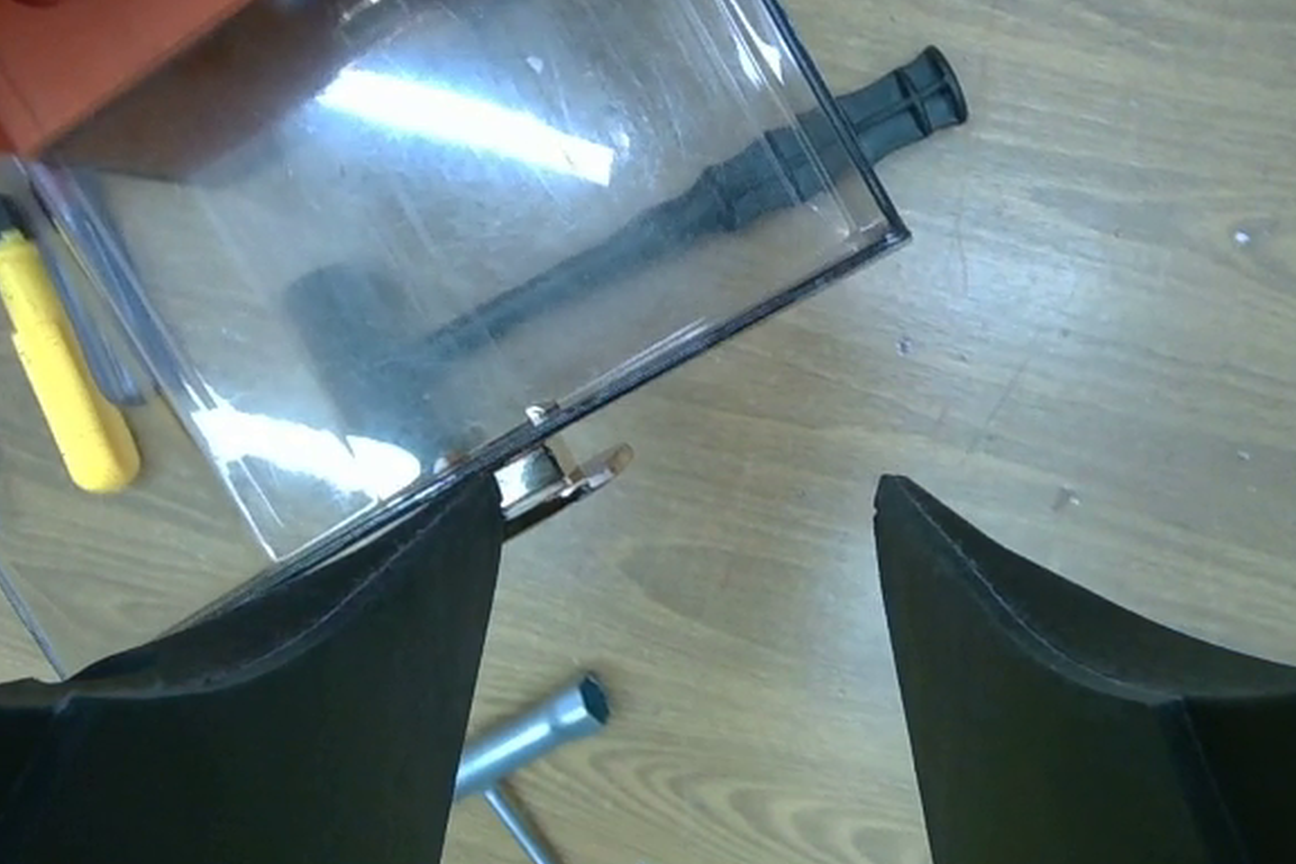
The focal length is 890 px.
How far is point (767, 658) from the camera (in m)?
0.280
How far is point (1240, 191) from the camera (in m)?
0.250
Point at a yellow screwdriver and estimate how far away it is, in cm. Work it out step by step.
Pixel: (90, 432)
Opposite edges: (23, 362), (75, 335)
Apparent size = √((75 - 23)² + (362 - 335)²) = 59 px
Real size ≈ 1.7 cm
Depth = focal length × real size / apparent size = 890 × 1.7 / 59 = 25.6 cm
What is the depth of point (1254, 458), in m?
0.259
